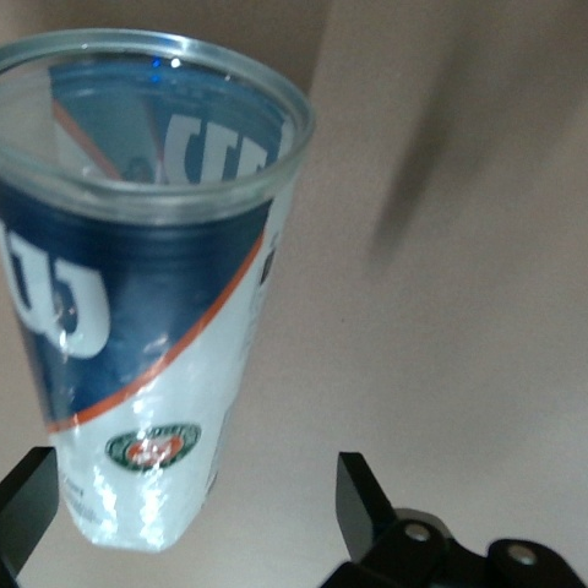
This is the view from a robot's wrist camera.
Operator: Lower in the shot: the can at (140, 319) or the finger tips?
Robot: The finger tips.
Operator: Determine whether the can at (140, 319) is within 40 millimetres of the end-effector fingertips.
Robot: No.
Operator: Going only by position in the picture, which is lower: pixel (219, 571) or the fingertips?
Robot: Pixel (219, 571).
